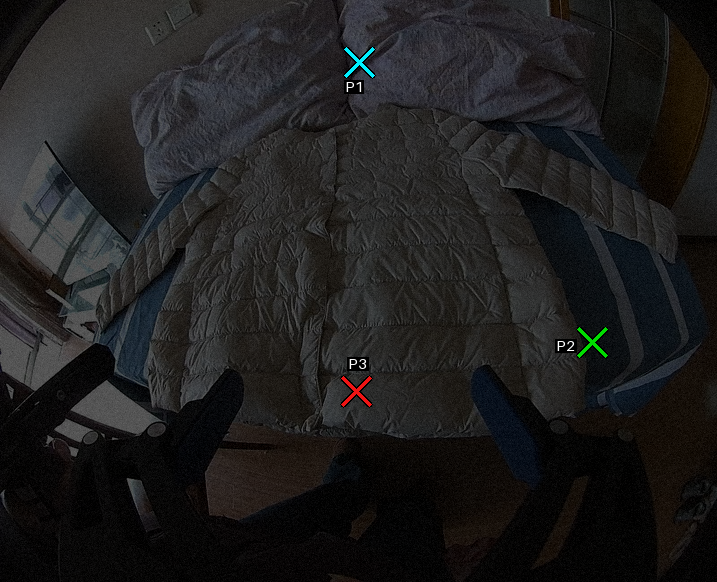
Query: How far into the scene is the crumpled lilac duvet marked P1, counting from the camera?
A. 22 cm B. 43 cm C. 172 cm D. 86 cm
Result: B. 43 cm
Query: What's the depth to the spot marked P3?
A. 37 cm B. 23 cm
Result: B. 23 cm
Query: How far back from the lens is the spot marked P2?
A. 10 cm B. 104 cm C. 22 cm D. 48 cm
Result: C. 22 cm
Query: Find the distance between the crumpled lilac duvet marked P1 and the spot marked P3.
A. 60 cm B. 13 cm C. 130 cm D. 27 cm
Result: A. 60 cm
